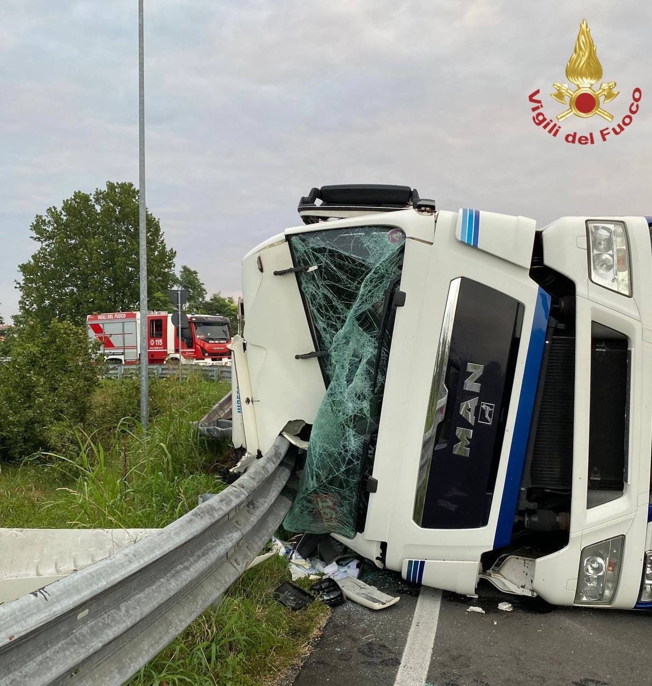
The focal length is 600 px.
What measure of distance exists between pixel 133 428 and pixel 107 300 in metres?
31.3

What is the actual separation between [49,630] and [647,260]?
2813mm

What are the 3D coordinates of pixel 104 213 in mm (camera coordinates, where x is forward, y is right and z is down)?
(37844, -13874, -8122)

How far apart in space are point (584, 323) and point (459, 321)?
0.59 m

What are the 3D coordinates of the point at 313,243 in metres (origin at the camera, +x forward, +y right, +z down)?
(3.50, -0.07, -0.58)

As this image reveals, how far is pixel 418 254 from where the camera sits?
3.00 m

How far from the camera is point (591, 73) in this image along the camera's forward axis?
24.6 ft

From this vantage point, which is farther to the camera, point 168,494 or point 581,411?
point 168,494

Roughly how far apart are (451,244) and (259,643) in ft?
6.57

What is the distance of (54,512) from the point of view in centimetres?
422

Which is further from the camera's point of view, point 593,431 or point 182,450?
point 182,450

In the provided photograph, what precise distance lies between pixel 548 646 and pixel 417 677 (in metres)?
0.65

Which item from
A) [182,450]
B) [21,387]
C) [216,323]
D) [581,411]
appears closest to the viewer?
[581,411]

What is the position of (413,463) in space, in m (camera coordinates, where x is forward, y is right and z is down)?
(2.96, 0.43, 0.59)

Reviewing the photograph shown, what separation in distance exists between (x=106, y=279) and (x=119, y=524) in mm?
36135

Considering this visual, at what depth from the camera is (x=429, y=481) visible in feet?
9.63

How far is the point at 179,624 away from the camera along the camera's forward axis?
6.59ft

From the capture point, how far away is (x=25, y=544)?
287 cm

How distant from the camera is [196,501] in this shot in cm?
398

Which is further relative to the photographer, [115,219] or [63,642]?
[115,219]

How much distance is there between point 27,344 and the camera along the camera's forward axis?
8.36 meters

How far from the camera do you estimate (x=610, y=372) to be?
2957 millimetres

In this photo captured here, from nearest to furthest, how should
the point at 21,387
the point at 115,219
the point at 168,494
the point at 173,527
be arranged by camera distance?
1. the point at 173,527
2. the point at 168,494
3. the point at 21,387
4. the point at 115,219
